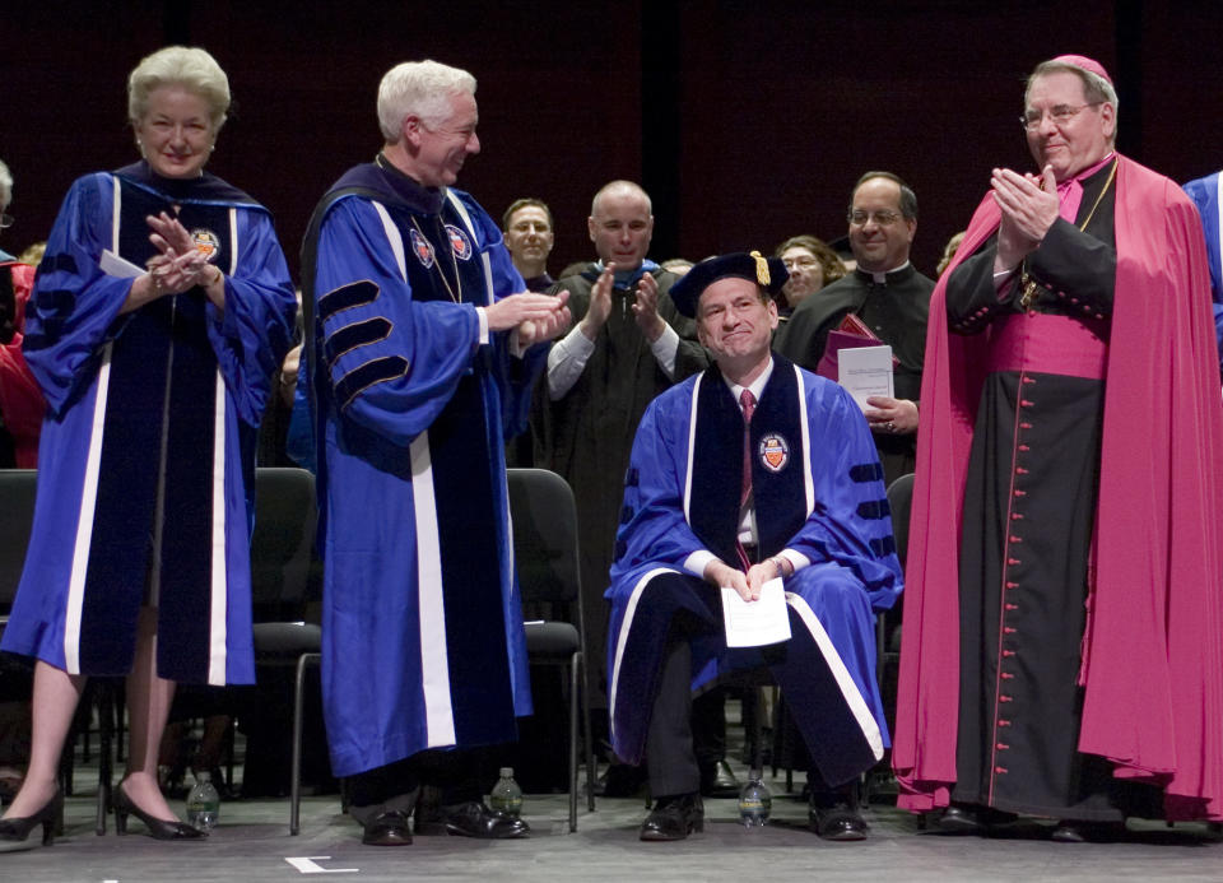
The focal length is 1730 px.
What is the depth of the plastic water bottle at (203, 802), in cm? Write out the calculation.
Edge pixels: (207, 772), (204, 833)
Actual size ~ 17.4 cm
Size in the image = sqrt((207 - 204)**2 + (833 - 772)**2) = 61 px
Depth = focal length * actual size / size in the image = 1730 * 17.4 / 61 = 493.5 cm
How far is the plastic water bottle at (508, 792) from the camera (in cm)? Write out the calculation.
Edge pixels: (506, 767), (506, 815)
Actual size ~ 14.6 cm
Size in the image = 815 - 767 = 48 px
Depth = focal length * actual size / size in the image = 1730 * 14.6 / 48 = 526.2 cm
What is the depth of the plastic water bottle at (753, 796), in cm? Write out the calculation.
Edge pixels: (755, 772), (755, 826)
Actual size ~ 15.4 cm
Size in the image = 826 - 772 = 54 px
Depth = focal length * actual size / size in the image = 1730 * 15.4 / 54 = 493.4 cm
